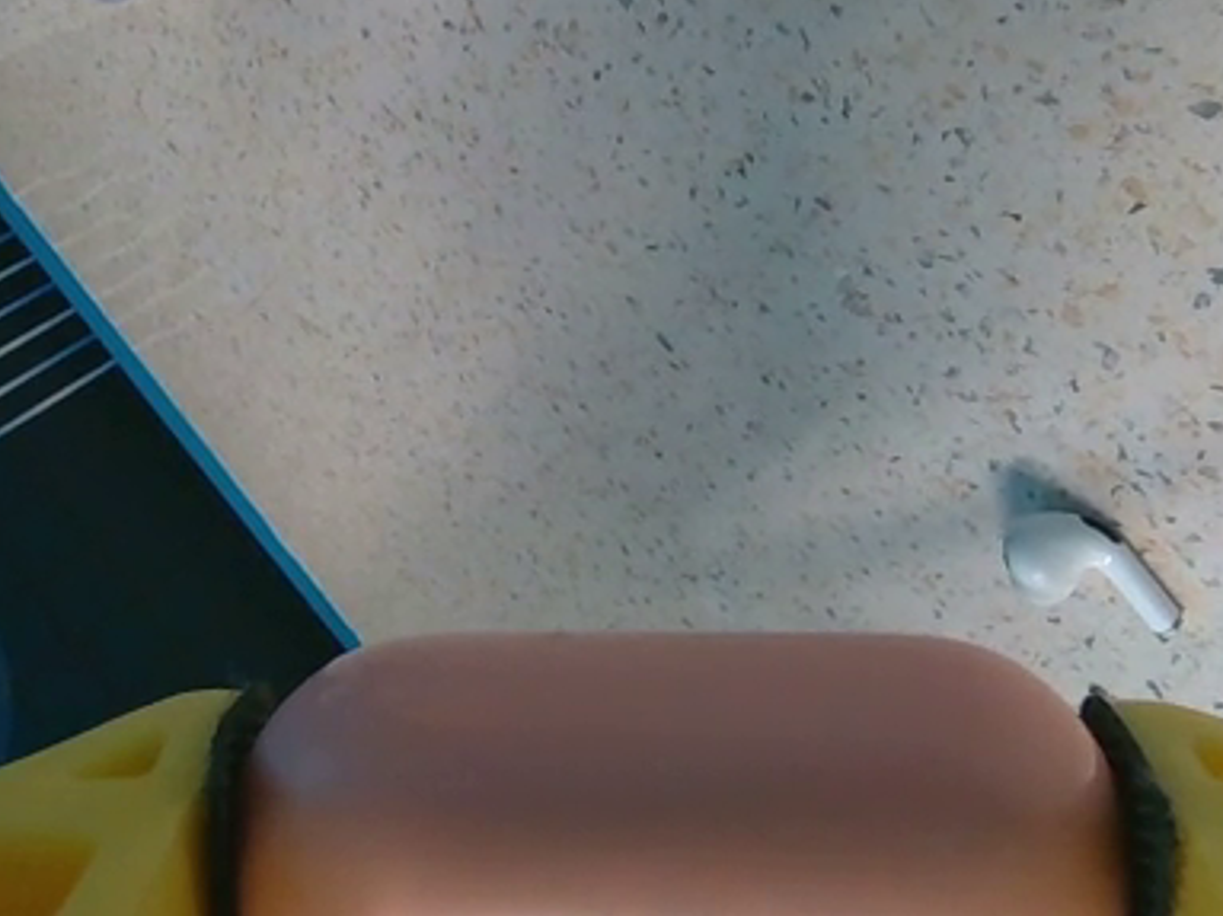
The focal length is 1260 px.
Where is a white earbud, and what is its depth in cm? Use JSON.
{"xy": [1087, 572], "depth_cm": 23.2}
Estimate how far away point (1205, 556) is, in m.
0.211
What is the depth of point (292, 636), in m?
0.680
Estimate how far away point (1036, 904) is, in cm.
7.3
